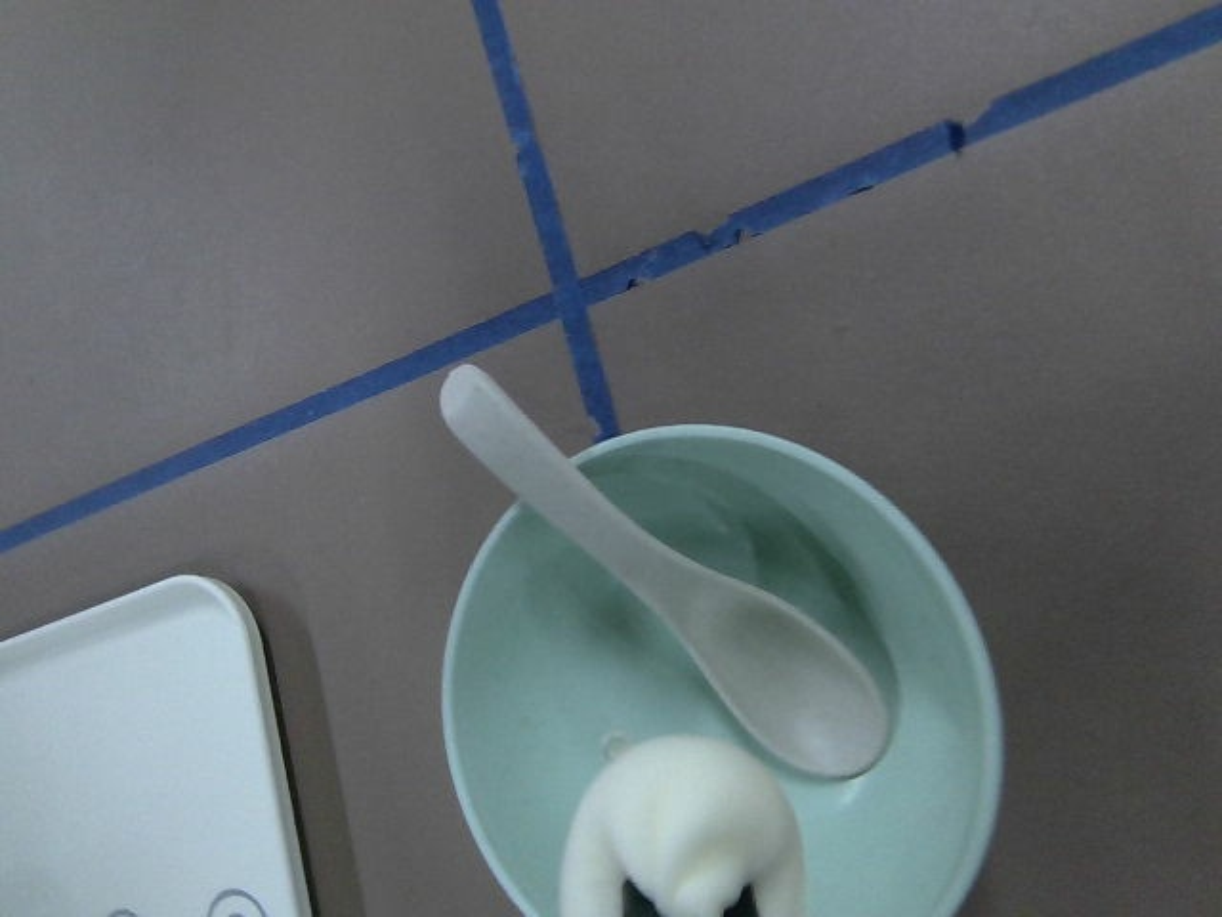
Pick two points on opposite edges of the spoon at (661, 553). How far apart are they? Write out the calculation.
Actual span ≈ 15.2 cm
Edge pixels: (473, 365), (873, 765)
Span in pixels = √((873 − 473)² + (765 − 365)²) = 566 px
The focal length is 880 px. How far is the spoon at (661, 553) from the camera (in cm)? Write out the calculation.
Distance from the camera = focal length × actual span / span in pixels = 880 × 15.2 / 566 = 23.6 cm
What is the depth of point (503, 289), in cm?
30.8
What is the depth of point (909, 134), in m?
0.257
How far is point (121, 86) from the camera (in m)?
0.399
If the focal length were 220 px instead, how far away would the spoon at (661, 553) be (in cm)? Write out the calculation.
Distance from the camera = focal length × actual span / span in pixels = 220 × 15.2 / 566 = 5.9 cm
